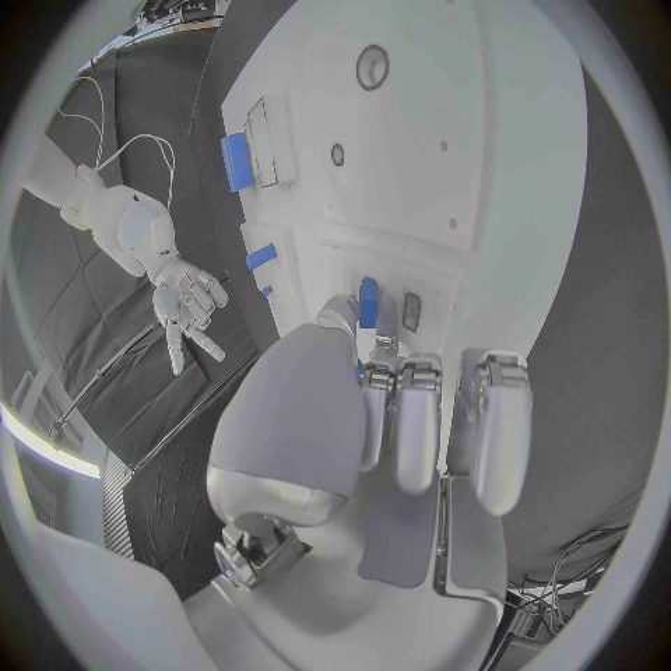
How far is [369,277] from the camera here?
0.442ft

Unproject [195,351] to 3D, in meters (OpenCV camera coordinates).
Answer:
(-0.855, 0.064, 0.966)

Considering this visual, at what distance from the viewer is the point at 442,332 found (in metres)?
0.109

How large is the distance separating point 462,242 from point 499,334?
0.049m

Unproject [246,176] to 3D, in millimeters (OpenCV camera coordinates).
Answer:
(-112, -161, 191)

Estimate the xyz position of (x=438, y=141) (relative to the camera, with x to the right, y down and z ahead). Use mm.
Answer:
(47, -72, 63)

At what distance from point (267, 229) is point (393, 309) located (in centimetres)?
17.7

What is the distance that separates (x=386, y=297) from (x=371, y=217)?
1.72 inches

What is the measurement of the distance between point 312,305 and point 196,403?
1199 millimetres

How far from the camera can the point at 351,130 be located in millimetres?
90

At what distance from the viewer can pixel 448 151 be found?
0.204 ft

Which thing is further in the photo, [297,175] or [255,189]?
[255,189]

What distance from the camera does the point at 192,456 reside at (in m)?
0.765

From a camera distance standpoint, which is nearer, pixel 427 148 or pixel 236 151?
pixel 427 148

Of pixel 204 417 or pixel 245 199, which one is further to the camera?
pixel 204 417

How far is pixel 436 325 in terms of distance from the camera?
4.34 inches

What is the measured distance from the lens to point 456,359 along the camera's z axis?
0.116m

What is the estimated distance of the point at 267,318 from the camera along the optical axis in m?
0.424

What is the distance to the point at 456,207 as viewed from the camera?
72 mm

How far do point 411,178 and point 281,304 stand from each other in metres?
0.232

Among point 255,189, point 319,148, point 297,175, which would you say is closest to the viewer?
point 319,148

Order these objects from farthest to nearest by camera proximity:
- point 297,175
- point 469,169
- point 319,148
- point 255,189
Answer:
point 255,189, point 297,175, point 319,148, point 469,169

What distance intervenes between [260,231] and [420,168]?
213 mm
